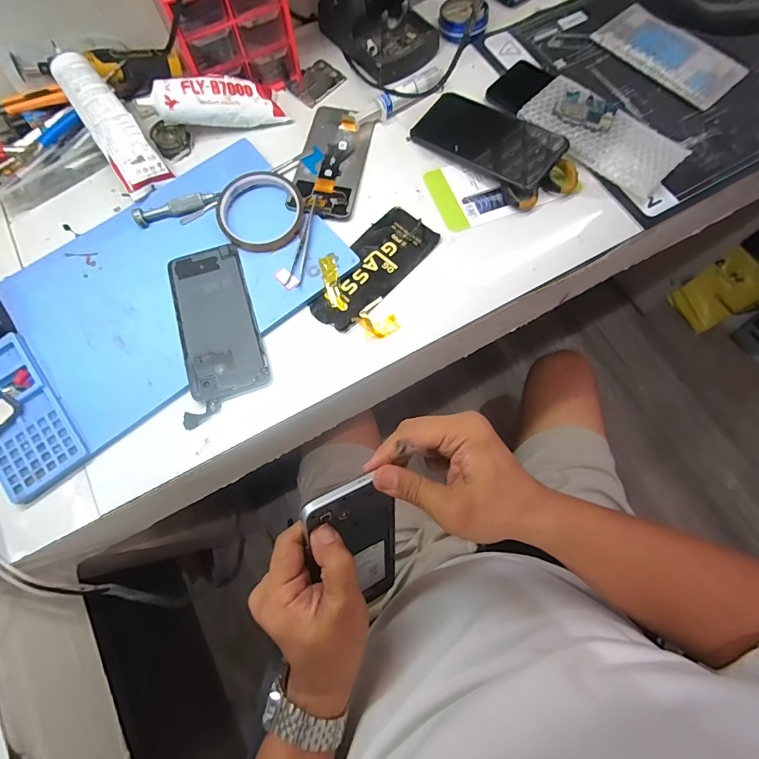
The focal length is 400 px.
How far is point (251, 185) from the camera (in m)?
0.42
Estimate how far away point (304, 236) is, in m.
0.41
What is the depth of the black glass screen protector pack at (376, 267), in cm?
41.5
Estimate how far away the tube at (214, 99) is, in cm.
45.1
